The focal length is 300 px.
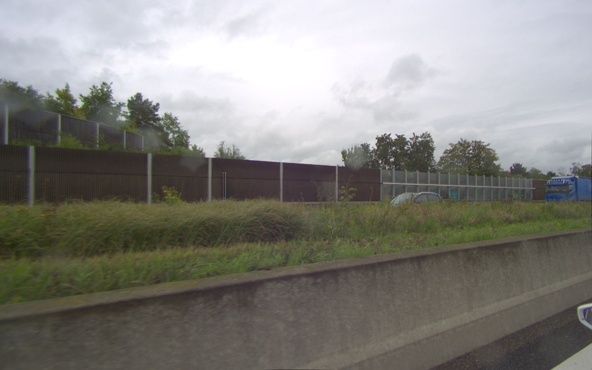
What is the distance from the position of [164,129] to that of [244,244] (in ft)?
229

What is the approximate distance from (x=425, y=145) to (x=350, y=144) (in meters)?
29.0

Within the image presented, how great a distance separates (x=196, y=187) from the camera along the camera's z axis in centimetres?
2194

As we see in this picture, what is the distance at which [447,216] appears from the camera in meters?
6.17

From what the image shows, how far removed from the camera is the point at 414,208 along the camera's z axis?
5.91 metres

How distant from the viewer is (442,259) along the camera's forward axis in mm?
2919

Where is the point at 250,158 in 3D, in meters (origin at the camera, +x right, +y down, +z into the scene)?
(-3.75, -2.17, 24.06)

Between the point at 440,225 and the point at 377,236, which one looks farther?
the point at 440,225

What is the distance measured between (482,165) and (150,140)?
55433mm

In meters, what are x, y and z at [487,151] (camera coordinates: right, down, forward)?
(34.60, -6.26, 55.41)

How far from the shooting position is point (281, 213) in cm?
401

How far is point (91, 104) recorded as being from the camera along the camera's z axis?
38.9 meters

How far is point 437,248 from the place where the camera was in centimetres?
301

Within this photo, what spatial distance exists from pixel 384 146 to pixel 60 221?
64454 millimetres

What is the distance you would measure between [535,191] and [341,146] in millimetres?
35307

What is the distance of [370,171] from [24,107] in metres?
32.9

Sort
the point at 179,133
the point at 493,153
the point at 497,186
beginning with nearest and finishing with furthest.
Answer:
the point at 497,186, the point at 493,153, the point at 179,133

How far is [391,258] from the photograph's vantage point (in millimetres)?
2579

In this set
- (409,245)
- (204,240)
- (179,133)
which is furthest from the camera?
(179,133)

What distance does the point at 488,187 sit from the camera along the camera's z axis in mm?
43462

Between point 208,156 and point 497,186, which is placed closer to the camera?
point 208,156

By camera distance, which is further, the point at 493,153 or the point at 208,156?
the point at 493,153

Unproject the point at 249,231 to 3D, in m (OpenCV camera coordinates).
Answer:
(-0.59, 0.52, 3.69)
